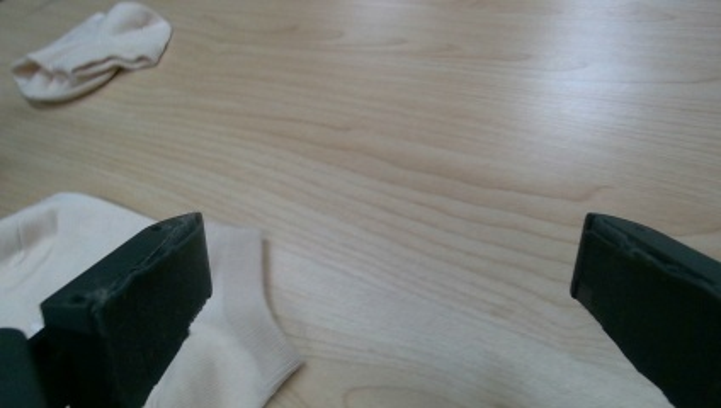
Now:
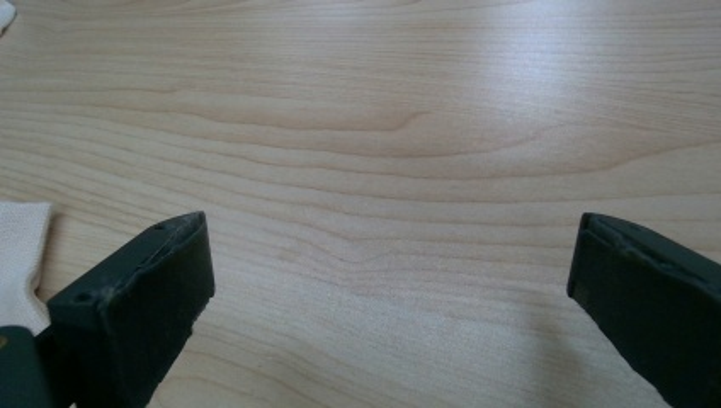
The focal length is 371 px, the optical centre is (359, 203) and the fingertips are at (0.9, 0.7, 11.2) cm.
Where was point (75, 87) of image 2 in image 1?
[247, 112]
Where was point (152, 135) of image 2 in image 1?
[336, 172]
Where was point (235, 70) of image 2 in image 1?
[406, 116]
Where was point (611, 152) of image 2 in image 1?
out of view
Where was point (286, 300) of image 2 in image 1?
[507, 355]
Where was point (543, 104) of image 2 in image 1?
out of view
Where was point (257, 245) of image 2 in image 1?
[468, 298]
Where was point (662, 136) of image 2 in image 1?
out of view
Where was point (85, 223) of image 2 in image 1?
[290, 252]
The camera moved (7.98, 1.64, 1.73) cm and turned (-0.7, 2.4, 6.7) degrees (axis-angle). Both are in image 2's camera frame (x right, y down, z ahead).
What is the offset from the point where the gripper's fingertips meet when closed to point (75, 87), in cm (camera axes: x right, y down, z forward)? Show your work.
Same point in image 1: (247, 112)
Lens distortion: small
Corrected for the turn = (247, 112) rotated by (0.7, -2.4, -6.7) degrees = (219, 121)
Disparity in x = 219 − 75 = 144 px
Pixels from centre = 219 − 359 = -140 px
Depth = (focal length × move right − pixels from centre × move ahead) ÷ disparity = (371 × 7.98 − (-140) × 1.73) ÷ 144 = (2960.58 − (-242.2)) ÷ 144 = 3202.78 ÷ 144 = 22.2 cm
Right of the camera ≈ -17.2 cm
Down from the camera ≈ -7.0 cm
Offset = (right, down, depth) − fingertips = (-17.2, -7.0, 22.2) − (0.9, 0.7, 11.2) = (-18.1, -7.7, 11.0) cm
Between the fingers? no
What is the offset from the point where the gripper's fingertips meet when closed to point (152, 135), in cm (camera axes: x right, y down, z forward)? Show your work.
Same point in image 1: (336, 172)
Lens distortion: small
Corrected for the turn = (336, 172) rotated by (0.7, -2.4, -6.7) degrees = (317, 171)
Disparity in x = 317 − 152 = 165 px
Pixels from centre = 317 − 359 = -42 px
Depth = (focal length × move right − pixels from centre × move ahead) ÷ disparity = (371 × 7.98 − (-42) × 1.73) ÷ 165 = (2960.58 − (-72.66)) ÷ 165 = 3033.24 ÷ 165 = 18.4 cm
Right of the camera = (x − centre x) × depth ÷ focal length = (152 − 359) × 18.4 ÷ 371 = -10.3 cm
Down from the camera = (y − centre y) × depth ÷ focal length = (135 − 203) × 18.4 ÷ 371 = -3.4 cm
Offset = (right, down, depth) − fingertips = (-10.3, -3.4, 18.4) − (0.9, 0.7, 11.2) = (-11.2, -4.1, 7.2) cm
Between the fingers? no
